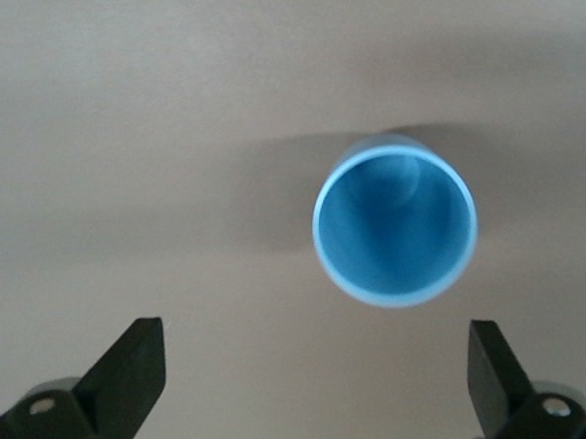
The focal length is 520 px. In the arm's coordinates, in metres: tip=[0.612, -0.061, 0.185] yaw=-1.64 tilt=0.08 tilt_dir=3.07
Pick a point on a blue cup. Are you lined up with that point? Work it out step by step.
Blue cup: pixel (395, 219)
Spot straight below the gripper: (326, 263)
Gap right in the picture ≈ 0.041 m
Gap up in the picture ≈ -0.010 m, ignoring height (the point only appears above the landing spot because of the viewpoint)
Picture right, in the arm's axes = (cos(yaw), sin(yaw)) = (cos(-1.64), sin(-1.64)) = (-0.069, -0.998)
Picture up, in the arm's axes = (-sin(yaw), cos(yaw)) = (0.998, -0.069)
Move = gap right × picture right + gap up × picture up = 0.041 × (-0.069, -0.998) + (-0.010) × (0.998, -0.069) = (-0.013, -0.040) m
Goal = tip + move = (0.612, -0.061) + (-0.013, -0.040) = (0.599, -0.101) m
Distance to move = √((-0.013)² + (-0.040)²) = 0.042 m
Lined up (within 0.02 m)? 0.042 ≥ 0.02, so no
